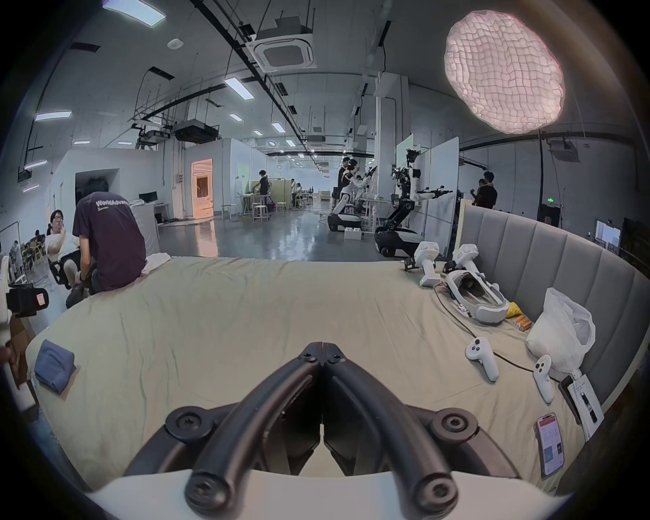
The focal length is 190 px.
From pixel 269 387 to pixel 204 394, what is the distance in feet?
1.183

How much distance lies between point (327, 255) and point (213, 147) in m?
6.461

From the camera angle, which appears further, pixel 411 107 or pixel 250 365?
pixel 411 107

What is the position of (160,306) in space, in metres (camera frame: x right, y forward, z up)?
(-0.583, 0.504, -0.162)

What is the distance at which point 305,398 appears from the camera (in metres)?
0.071

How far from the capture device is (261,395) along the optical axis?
0.194 feet

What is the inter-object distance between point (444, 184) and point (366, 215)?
198.7 cm

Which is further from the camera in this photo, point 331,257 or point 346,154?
point 346,154

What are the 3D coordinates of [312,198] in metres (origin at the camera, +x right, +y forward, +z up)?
(-0.445, 6.621, 2.189)

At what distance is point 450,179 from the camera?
2.171 metres

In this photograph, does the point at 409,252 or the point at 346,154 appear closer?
the point at 409,252

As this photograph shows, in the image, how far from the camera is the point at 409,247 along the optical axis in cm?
245.0

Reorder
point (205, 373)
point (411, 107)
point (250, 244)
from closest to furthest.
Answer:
1. point (205, 373)
2. point (250, 244)
3. point (411, 107)

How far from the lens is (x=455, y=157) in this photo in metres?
1.973

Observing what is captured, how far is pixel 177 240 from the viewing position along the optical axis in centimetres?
351.7

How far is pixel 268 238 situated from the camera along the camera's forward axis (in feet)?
11.838

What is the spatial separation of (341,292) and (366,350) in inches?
11.47

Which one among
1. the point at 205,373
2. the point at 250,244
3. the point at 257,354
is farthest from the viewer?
the point at 250,244

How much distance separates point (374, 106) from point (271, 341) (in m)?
7.310

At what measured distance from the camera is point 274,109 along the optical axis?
5263 millimetres

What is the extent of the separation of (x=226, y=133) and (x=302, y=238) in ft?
19.621

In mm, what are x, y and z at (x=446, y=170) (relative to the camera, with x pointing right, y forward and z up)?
(1765, 2253, 1312)

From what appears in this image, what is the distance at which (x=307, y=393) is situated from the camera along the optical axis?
73 millimetres
